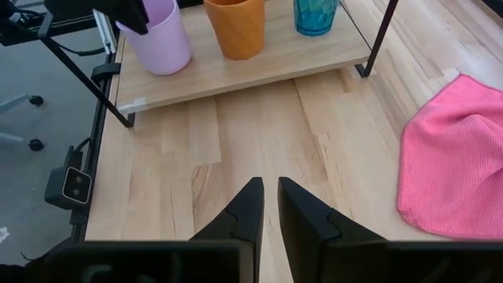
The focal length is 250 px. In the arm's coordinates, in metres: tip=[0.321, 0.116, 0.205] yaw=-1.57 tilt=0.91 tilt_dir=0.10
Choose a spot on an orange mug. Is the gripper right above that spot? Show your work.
Orange mug: at (236, 16)
Going straight down, the gripper lands at: (282, 256)
Gap right in the image ~ -0.040 m
Gap up in the image ~ 0.275 m
Image right, in the arm's axes = (cos(yaw), sin(yaw)) = (cos(-1.57), sin(-1.57)) = (0.001, -1.000)
Image up, in the arm's axes = (-sin(yaw), cos(yaw)) = (1.000, 0.001)
Move = gap right * image right + gap up * image up = -0.040 * (0.001, -1.000) + 0.275 * (1.000, 0.001) = (0.275, 0.040) m
Goal = tip + move = (0.321, 0.116) + (0.275, 0.040) = (0.596, 0.156) m
Distance to move = sqrt(0.275**2 + 0.040**2) = 0.278 m
Lined up (within 0.02 m)? 0.278 >= 0.02, so no
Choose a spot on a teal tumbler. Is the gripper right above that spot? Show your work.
Teal tumbler: at (308, 16)
Going straight down, the gripper lands at: (282, 256)
Gap right in the image ~ 0.060 m
Gap up in the image ~ 0.317 m
Image right, in the arm's axes = (cos(yaw), sin(yaw)) = (cos(-1.57), sin(-1.57)) = (0.001, -1.000)
Image up, in the arm's axes = (-sin(yaw), cos(yaw)) = (1.000, 0.001)
Move = gap right * image right + gap up * image up = 0.060 * (0.001, -1.000) + 0.317 * (1.000, 0.001) = (0.317, -0.060) m
Goal = tip + move = (0.321, 0.116) + (0.317, -0.060) = (0.638, 0.056) m
Distance to move = sqrt(0.317**2 + (-0.060)**2) = 0.323 m
Lined up (within 0.02 m)? 0.323 >= 0.02, so no
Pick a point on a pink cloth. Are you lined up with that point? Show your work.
Pink cloth: at (451, 158)
Going straight down, the gripper lands at: (282, 256)
Gap right in the image ~ 0.220 m
Gap up in the image ~ 0.109 m
Image right, in the arm's axes = (cos(yaw), sin(yaw)) = (cos(-1.57), sin(-1.57)) = (0.001, -1.000)
Image up, in the arm's axes = (-sin(yaw), cos(yaw)) = (1.000, 0.001)
Move = gap right * image right + gap up * image up = 0.220 * (0.001, -1.000) + 0.109 * (1.000, 0.001) = (0.109, -0.220) m
Goal = tip + move = (0.321, 0.116) + (0.109, -0.220) = (0.430, -0.104) m
Distance to move = sqrt(0.109**2 + (-0.220)**2) = 0.246 m
Lined up (within 0.02 m)? 0.246 >= 0.02, so no
